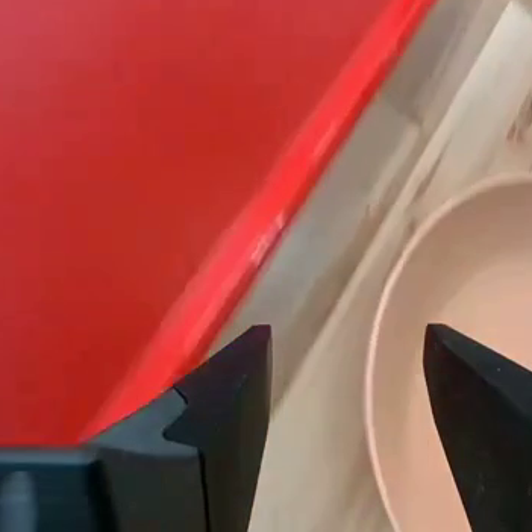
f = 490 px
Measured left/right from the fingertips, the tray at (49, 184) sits 13.2 centimetres to the left.
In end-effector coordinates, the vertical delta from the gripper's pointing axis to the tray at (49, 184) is 1.3 centimetres up.
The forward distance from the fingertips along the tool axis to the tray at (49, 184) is 12.9 centimetres.
